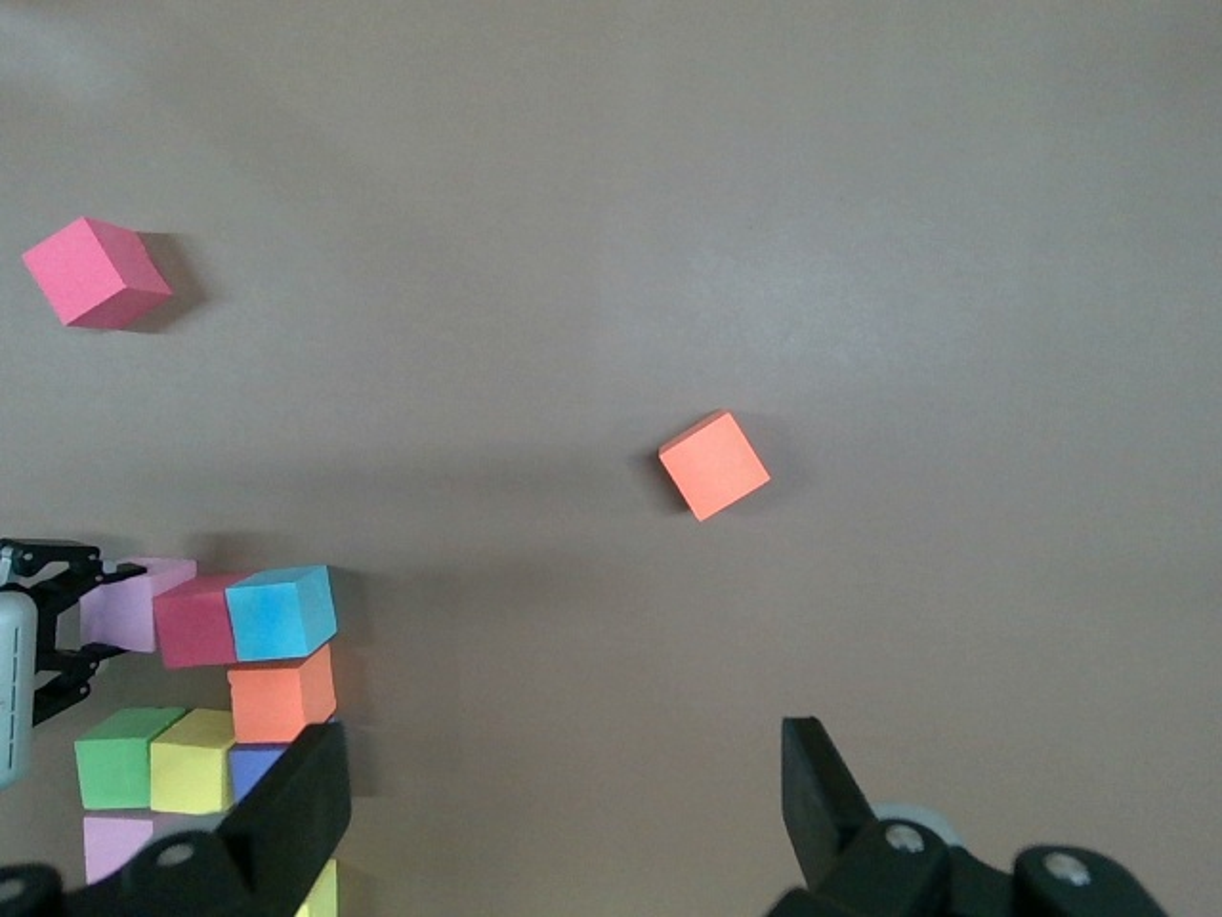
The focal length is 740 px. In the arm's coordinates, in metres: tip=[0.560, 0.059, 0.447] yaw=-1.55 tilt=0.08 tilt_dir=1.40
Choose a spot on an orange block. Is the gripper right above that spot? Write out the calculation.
Orange block: at (711, 459)
Going straight down, the gripper lands at: (637, 477)
Offset right in the picture ≈ 0.057 m
Offset up in the picture ≈ 0.020 m
Picture right, in the arm's axes = (cos(yaw), sin(yaw)) = (cos(-1.55), sin(-1.55)) = (0.021, -1.000)
Picture up, in the arm's axes = (-sin(yaw), cos(yaw)) = (1.000, 0.021)
Move = offset right × picture right + offset up × picture up = 0.057 × (0.021, -1.000) + 0.020 × (1.000, 0.021) = (0.021, -0.057) m
Goal = tip + move = (0.560, 0.059) + (0.021, -0.057) = (0.581, 0.002) m
Length of the move = √(0.021² + (-0.057)²) = 0.061 m
Lined up (within 0.02 m)? 0.061 ≥ 0.02, so no
